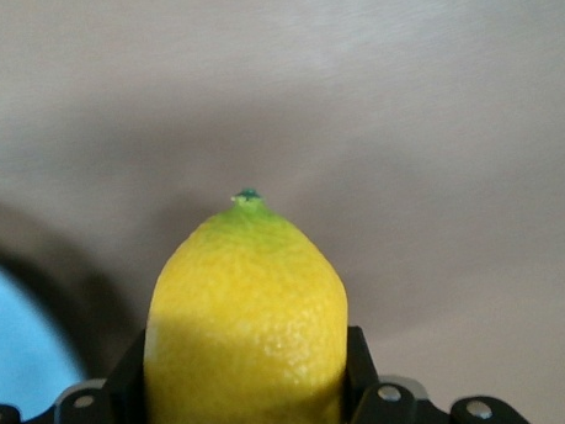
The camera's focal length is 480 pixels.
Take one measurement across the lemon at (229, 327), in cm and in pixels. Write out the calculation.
True span ≈ 5.5 cm
Edge pixels: (147, 327), (346, 327)
Span in pixels = 346 − 147 = 199 px
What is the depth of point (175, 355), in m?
0.122
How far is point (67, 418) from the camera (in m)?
0.105
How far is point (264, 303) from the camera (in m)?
0.122
